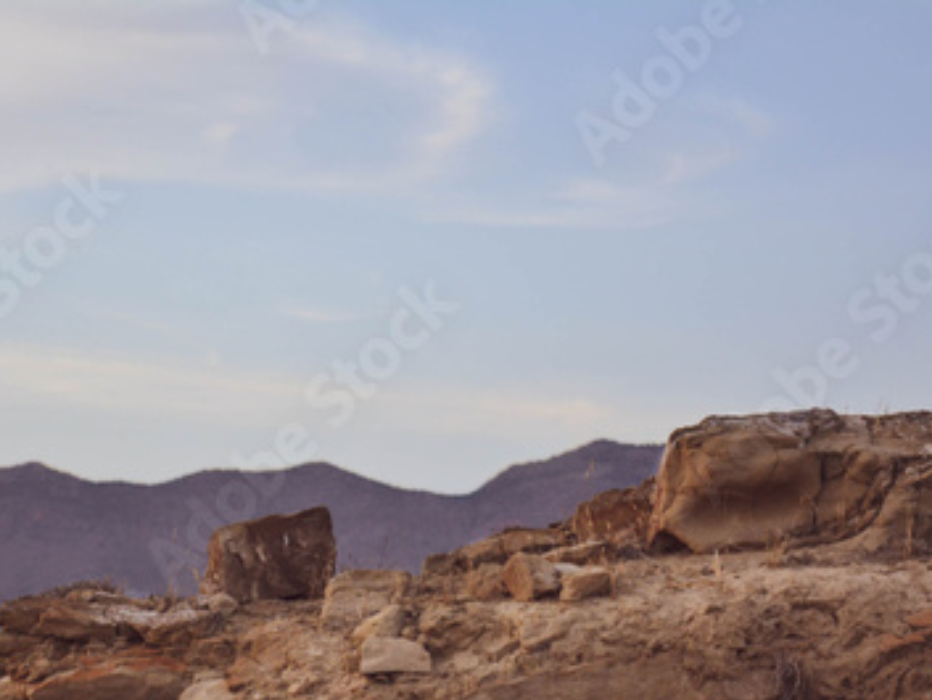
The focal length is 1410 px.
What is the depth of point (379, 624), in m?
8.320
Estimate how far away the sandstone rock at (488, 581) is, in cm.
885.9
